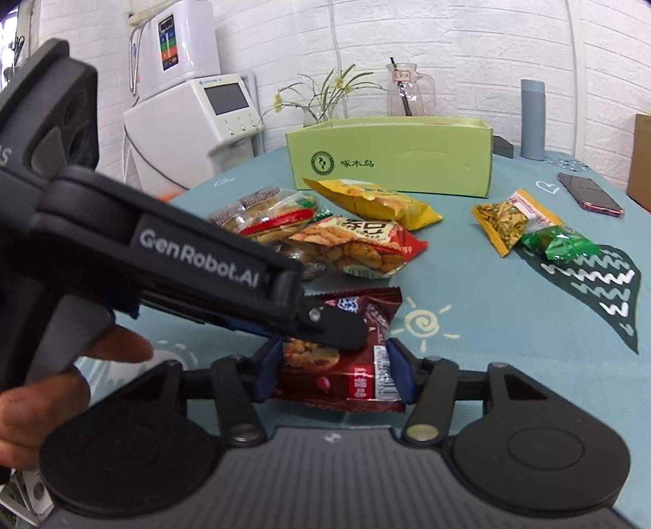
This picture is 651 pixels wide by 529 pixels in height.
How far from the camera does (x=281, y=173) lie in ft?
1.861

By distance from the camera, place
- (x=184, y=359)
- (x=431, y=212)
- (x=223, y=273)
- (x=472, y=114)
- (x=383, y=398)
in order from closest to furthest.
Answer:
1. (x=223, y=273)
2. (x=383, y=398)
3. (x=184, y=359)
4. (x=431, y=212)
5. (x=472, y=114)

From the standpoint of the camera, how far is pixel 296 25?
679 mm

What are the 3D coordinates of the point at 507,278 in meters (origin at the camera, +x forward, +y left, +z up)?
(0.208, -0.133, -0.006)

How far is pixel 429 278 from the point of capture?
224mm

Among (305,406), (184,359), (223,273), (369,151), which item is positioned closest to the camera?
(223,273)

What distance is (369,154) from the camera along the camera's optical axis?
37.5 centimetres

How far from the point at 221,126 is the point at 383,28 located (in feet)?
1.717

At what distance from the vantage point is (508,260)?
0.747 ft

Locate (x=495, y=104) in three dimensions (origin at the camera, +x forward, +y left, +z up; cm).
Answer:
(63.1, -42.0, 43.7)

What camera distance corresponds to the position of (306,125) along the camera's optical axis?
2.376 ft

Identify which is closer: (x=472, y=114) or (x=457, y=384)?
(x=457, y=384)

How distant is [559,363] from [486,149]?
0.269 metres

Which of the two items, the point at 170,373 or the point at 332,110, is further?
the point at 332,110

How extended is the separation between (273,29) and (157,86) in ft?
1.321

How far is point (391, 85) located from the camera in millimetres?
626

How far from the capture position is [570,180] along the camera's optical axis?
0.374m

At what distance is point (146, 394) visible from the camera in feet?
0.226

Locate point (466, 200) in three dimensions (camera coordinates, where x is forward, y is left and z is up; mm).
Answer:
(346, -162, 88)

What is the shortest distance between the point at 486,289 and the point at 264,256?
0.183 meters

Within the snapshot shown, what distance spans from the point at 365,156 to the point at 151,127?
0.809 m

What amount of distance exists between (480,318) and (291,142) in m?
0.349

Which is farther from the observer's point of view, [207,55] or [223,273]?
[207,55]
